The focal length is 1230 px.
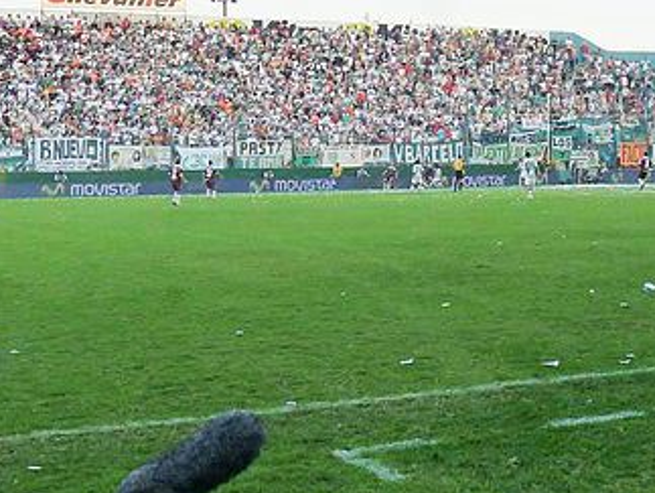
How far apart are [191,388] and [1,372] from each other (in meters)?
1.77

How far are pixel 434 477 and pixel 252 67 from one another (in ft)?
201

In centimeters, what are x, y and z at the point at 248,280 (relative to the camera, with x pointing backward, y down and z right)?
(-1641, 43, -101)

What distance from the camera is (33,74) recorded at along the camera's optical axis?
6226 cm

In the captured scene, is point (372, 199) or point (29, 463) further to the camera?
point (372, 199)

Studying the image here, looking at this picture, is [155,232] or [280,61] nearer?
[155,232]

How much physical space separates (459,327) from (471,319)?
0.57 metres

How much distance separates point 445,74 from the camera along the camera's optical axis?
69.2 metres

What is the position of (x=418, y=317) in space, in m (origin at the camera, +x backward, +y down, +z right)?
(-12.38, 0.70, 0.92)

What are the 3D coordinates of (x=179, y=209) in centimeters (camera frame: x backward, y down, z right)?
(-3909, -118, -454)

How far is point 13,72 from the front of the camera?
61.9 m

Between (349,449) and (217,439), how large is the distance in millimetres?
3176

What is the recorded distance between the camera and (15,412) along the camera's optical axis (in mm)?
8430

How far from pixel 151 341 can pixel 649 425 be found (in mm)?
5265

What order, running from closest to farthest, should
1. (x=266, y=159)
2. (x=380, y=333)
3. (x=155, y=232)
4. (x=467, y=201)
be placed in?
(x=380, y=333)
(x=155, y=232)
(x=467, y=201)
(x=266, y=159)

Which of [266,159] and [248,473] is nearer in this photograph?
[248,473]

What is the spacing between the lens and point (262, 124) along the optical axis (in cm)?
6299

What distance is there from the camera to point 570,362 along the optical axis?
9571mm

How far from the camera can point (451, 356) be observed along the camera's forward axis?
394 inches

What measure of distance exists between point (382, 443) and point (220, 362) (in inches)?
125

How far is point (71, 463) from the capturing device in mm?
7055

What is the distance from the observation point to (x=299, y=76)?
66643mm

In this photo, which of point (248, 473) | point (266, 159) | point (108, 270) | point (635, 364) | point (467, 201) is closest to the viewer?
point (248, 473)
